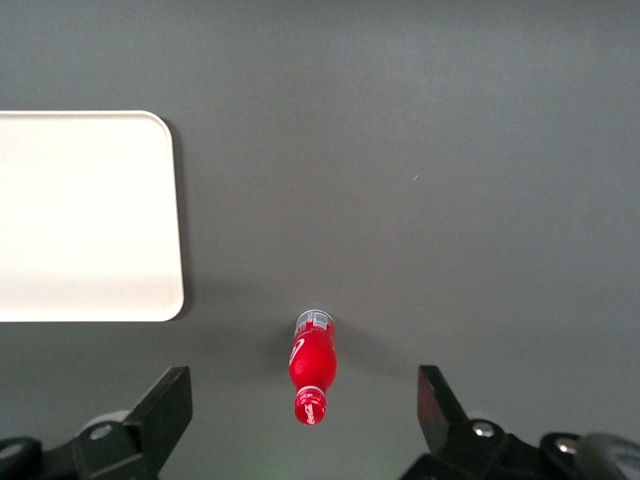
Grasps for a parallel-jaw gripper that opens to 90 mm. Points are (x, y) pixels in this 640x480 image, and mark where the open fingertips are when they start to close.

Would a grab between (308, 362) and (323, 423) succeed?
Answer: Yes

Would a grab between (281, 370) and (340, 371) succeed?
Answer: No

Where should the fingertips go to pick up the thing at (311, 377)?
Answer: [[281, 386], [339, 388]]

